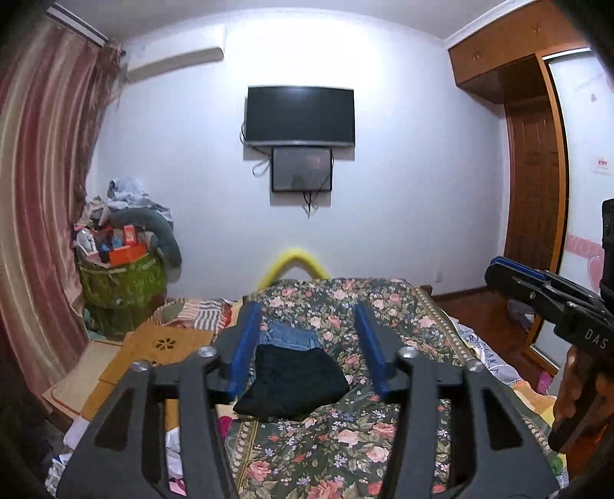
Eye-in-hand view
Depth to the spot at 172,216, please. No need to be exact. ~58 inches
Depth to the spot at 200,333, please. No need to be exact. ~30 inches
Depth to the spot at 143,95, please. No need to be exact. ~47 inches
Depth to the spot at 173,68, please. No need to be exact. ~46 inches
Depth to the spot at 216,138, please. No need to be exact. ~55 inches
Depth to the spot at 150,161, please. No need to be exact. ~53 inches
